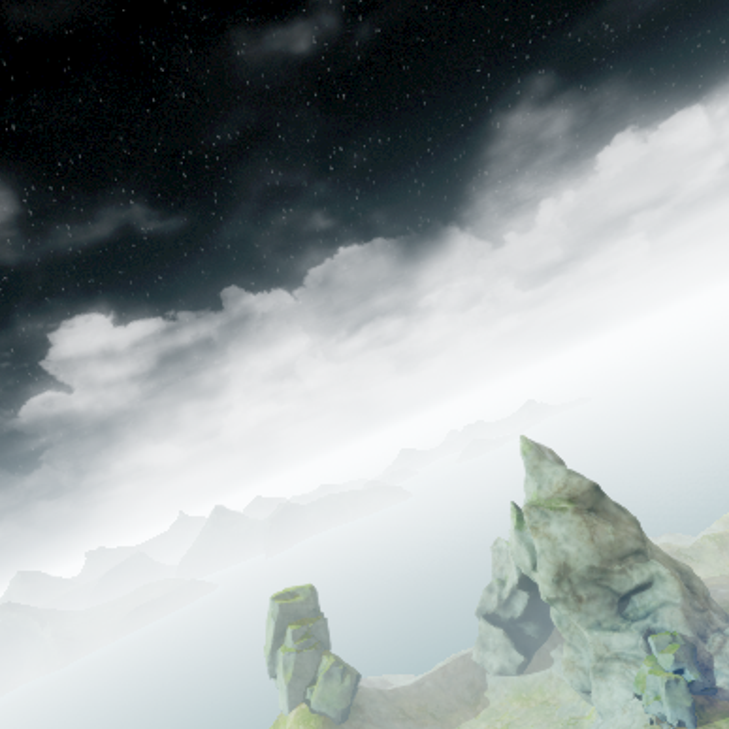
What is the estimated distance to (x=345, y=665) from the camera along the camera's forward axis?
7529 centimetres

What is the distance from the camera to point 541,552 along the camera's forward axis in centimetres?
6440

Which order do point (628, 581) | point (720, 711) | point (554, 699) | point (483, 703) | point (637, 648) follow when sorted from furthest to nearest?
point (483, 703) > point (554, 699) > point (628, 581) > point (637, 648) > point (720, 711)

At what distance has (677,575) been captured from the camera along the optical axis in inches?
2406

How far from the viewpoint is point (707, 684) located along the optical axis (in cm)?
5270

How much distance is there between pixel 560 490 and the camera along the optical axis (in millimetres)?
66290

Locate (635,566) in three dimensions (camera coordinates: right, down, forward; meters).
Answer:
(29.13, 21.90, 62.62)

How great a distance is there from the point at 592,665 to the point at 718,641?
12.1m

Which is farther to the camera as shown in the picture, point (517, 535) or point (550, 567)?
point (517, 535)

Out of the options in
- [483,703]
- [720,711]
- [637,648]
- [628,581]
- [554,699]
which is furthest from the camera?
[483,703]

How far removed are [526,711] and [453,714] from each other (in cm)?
1013

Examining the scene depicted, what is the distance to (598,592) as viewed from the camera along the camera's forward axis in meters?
62.7

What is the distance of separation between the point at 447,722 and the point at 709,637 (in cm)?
3445

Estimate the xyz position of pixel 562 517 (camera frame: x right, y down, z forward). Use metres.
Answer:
(21.80, 17.12, 64.87)

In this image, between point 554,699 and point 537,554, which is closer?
point 537,554

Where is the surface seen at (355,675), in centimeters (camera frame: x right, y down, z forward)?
(-117, 4094, 7432)

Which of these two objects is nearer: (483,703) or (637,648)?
(637,648)

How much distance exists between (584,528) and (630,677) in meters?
15.2

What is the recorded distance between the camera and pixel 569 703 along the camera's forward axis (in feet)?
221

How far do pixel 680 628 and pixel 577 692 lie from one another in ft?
48.9

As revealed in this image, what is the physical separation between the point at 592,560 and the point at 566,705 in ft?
66.3

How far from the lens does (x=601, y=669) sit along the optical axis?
189 ft

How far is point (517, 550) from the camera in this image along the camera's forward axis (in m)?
72.8
